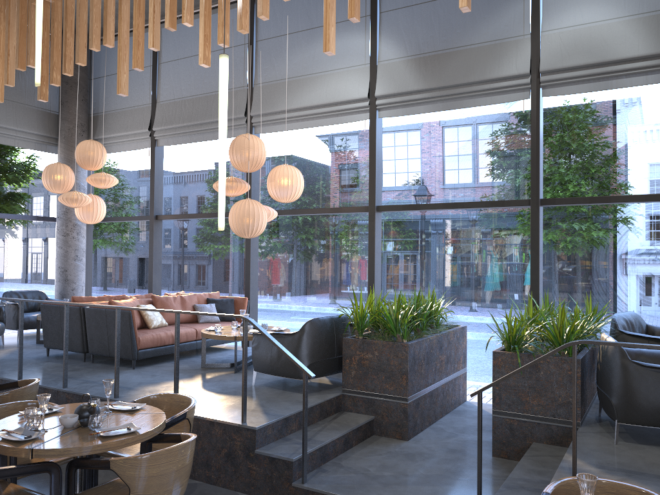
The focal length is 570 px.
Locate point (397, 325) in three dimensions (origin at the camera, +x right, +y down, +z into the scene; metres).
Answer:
(0.64, 0.74, 5.43)

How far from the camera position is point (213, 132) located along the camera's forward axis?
904cm

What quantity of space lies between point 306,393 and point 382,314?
1731 millimetres

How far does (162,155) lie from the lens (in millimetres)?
9804

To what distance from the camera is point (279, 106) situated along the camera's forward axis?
831cm

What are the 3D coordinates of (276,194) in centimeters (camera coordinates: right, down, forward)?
(-65, -64, 700)

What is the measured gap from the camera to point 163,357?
7549 mm

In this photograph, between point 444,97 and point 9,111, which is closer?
point 444,97

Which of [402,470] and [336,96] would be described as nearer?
[402,470]

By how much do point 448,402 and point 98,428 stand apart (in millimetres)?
3901

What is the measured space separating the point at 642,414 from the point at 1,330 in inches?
320

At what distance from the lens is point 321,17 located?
8.06 m

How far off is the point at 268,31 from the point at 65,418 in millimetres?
6530

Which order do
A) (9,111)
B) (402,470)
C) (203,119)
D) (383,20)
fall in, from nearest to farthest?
(402,470), (383,20), (203,119), (9,111)

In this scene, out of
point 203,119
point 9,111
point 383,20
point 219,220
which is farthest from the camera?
point 9,111

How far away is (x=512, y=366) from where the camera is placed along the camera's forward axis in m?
4.82

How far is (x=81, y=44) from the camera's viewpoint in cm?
638

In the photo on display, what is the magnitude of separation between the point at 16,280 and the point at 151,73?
3794 centimetres

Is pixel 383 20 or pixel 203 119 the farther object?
pixel 203 119

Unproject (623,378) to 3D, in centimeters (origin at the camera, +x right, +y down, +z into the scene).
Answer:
(211, 94, 412)

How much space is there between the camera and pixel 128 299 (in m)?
7.41

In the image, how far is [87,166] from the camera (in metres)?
8.84

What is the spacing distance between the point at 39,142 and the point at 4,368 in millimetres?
4894
